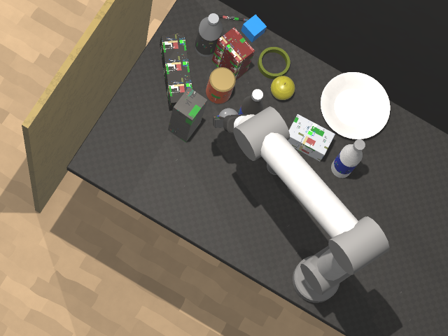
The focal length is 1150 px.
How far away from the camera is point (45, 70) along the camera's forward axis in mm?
4104

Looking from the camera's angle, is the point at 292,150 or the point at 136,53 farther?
the point at 136,53

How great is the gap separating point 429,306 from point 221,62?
91.1 centimetres

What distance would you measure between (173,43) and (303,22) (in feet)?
2.753

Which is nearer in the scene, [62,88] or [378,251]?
[378,251]

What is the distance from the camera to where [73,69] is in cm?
318.0

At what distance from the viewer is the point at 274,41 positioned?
3.417m

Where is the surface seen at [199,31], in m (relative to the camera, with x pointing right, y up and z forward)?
(-0.068, 0.385, 3.250)

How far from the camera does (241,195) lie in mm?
3276

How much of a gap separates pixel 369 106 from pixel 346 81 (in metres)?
0.099

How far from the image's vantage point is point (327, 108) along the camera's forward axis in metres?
3.363

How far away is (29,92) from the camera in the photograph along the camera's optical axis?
4.074 metres

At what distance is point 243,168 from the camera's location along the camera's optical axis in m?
3.298

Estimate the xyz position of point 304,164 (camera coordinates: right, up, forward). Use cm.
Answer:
(19.7, 0.9, 283.2)

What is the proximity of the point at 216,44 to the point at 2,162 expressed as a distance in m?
1.100

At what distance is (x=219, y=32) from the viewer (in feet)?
10.629

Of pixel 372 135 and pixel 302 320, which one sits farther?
pixel 302 320
